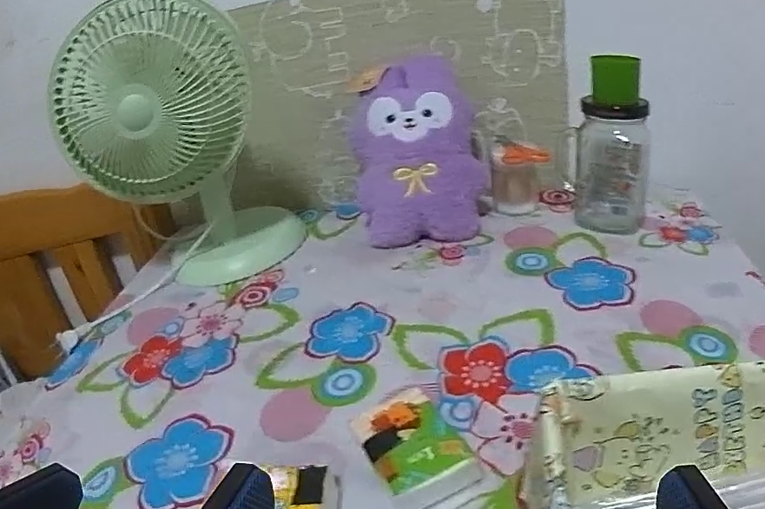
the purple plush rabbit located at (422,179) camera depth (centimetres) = 53
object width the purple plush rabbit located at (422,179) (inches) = 5
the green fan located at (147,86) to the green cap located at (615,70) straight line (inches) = 17
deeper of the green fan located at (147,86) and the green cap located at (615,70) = green cap
